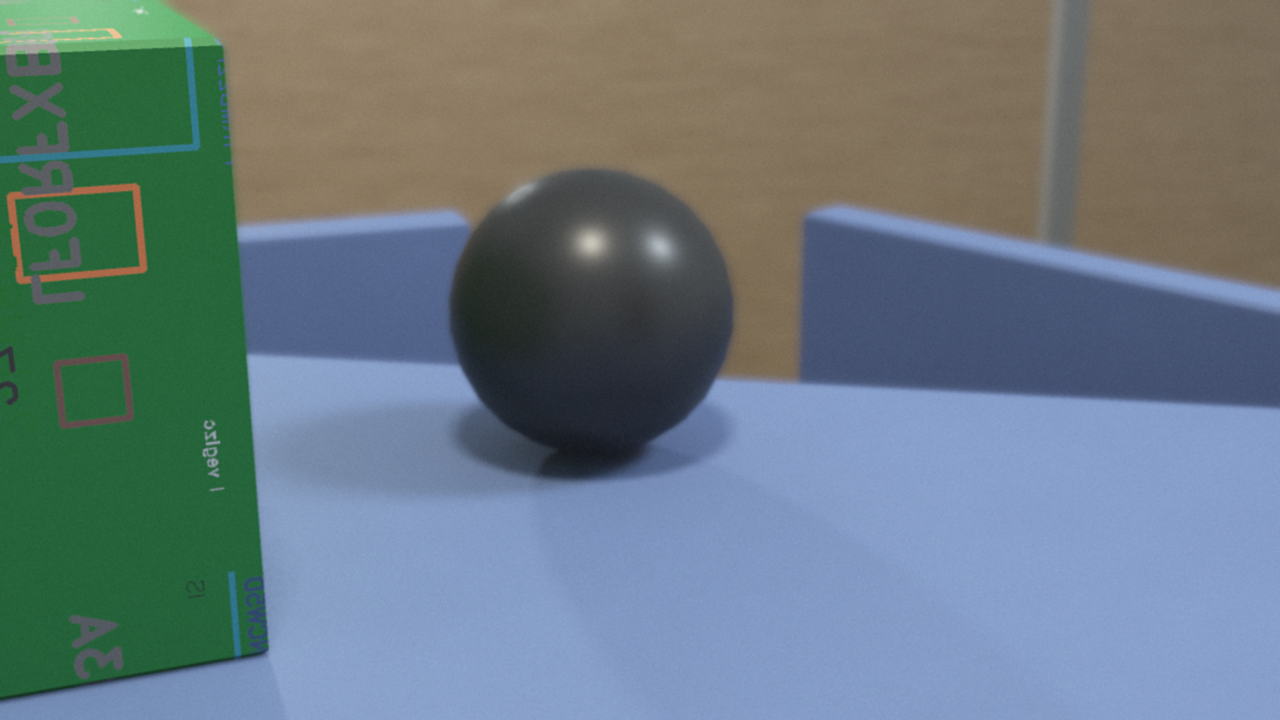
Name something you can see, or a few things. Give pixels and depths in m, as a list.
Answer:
- ball (591, 310): 0.229 m

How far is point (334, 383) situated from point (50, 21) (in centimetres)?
11.1

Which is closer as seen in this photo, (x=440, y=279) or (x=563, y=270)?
(x=563, y=270)

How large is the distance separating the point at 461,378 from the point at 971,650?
12.4 cm

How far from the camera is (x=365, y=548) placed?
219 mm

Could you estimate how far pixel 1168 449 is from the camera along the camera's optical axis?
25.4 cm

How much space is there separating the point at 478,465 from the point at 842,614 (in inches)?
2.76

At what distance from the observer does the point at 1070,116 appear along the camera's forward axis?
2.304 m

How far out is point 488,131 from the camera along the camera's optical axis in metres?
4.184

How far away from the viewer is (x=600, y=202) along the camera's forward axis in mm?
234

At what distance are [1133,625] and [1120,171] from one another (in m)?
4.467

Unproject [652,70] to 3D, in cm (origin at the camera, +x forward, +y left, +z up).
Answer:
(419.9, -3.2, 73.0)

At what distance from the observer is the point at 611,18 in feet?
13.605

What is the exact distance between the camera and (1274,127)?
4485 millimetres

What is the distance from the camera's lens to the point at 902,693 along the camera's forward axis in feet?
0.593

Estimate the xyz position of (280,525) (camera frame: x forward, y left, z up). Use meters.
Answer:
(0.226, 0.049, -0.022)

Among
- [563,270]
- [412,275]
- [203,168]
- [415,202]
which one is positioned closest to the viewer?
[203,168]
